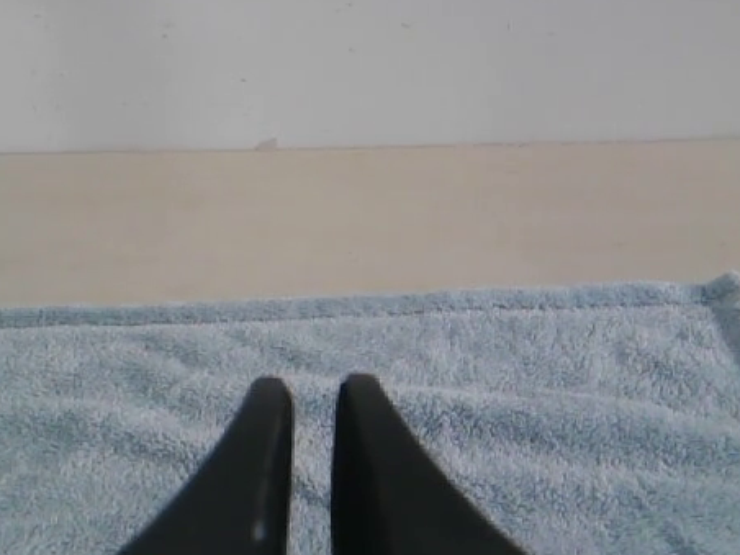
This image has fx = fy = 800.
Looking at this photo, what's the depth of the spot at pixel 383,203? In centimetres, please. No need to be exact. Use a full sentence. The spot at pixel 383,203 appears at a camera distance of 60 centimetres.
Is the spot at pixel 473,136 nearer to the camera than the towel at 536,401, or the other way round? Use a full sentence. When the towel at 536,401 and the spot at pixel 473,136 are compared by distance to the camera, the closer is the towel at 536,401.
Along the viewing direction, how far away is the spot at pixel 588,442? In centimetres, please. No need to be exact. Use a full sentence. In this image, the depth of the spot at pixel 588,442 is roughly 38 centimetres.
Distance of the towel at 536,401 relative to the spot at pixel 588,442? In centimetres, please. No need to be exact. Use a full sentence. Taking depth into account, the spot at pixel 588,442 and the towel at 536,401 are 3 centimetres apart.
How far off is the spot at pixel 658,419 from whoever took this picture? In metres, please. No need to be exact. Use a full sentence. The range from the camera to the spot at pixel 658,419 is 0.39 metres.
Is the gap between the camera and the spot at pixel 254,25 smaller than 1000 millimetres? yes
